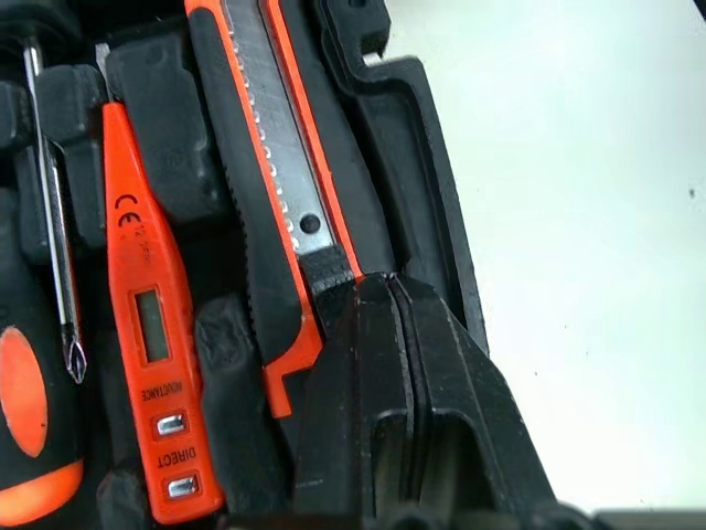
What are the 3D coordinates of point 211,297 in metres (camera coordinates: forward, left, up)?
(0.106, 0.034, -0.007)

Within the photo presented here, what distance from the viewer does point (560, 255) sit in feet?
0.37

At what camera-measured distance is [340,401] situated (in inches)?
2.39

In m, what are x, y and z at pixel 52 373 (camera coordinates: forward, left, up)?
(0.097, 0.068, -0.024)

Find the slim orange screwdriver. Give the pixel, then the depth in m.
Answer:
(142, 299), 0.095 m

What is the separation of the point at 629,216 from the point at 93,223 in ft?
0.44

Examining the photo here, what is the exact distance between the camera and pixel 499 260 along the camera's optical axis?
0.12 m

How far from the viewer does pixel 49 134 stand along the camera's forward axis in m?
0.10

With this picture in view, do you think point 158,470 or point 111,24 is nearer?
point 158,470

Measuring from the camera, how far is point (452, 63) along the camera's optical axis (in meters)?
0.12

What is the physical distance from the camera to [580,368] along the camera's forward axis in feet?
0.36

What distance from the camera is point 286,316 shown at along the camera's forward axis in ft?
0.31

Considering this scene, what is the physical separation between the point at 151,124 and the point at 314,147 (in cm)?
3.8

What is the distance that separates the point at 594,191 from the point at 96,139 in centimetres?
12.7

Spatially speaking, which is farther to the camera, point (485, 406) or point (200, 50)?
point (200, 50)

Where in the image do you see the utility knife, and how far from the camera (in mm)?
(281, 209), 97 mm

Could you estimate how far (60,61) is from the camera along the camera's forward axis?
0.376ft

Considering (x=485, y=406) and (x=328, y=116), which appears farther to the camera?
(x=328, y=116)
